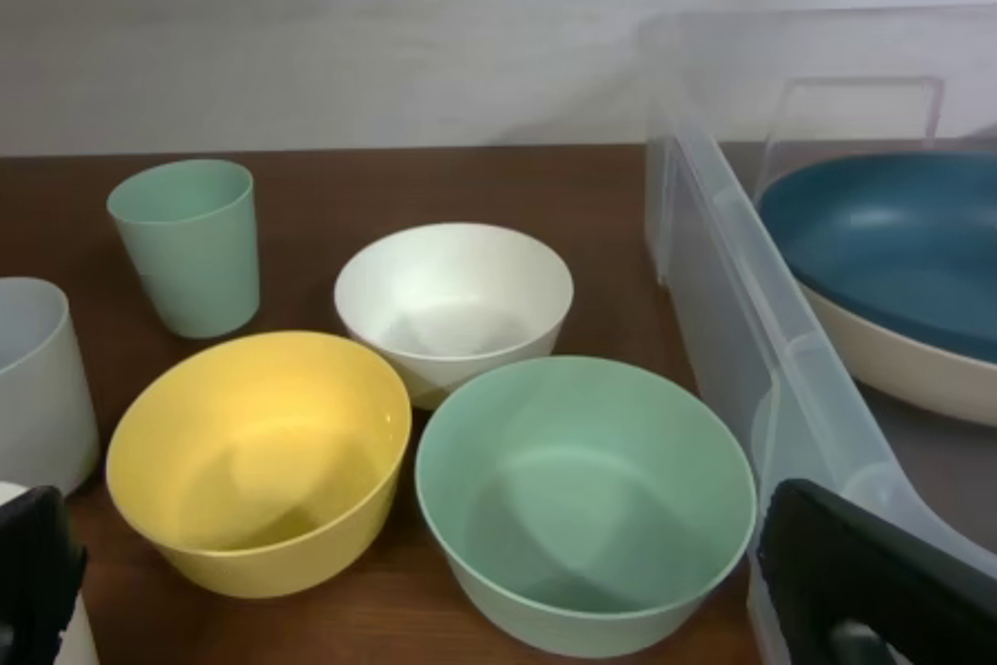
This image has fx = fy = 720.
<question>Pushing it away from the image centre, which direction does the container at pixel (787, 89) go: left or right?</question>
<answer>right</answer>
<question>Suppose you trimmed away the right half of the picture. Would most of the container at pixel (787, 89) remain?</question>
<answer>no</answer>
